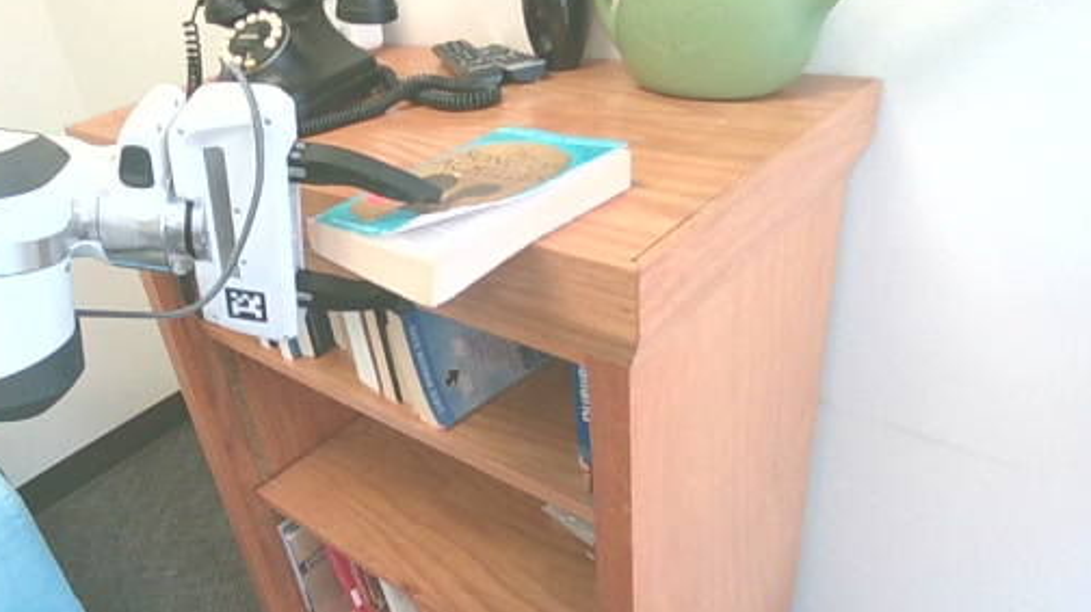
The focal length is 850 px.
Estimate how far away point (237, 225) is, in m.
0.58
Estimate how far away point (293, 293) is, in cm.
62.2
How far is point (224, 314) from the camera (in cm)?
64.5
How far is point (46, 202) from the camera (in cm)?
51.1
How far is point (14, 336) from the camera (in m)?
0.52
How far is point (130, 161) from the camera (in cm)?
53.8
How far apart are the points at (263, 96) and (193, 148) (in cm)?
5.7
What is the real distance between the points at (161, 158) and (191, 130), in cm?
3.2
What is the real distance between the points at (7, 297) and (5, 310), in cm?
0.8
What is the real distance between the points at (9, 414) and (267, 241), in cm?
19.9
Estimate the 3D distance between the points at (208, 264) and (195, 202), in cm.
5.6
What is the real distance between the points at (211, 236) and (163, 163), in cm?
6.5
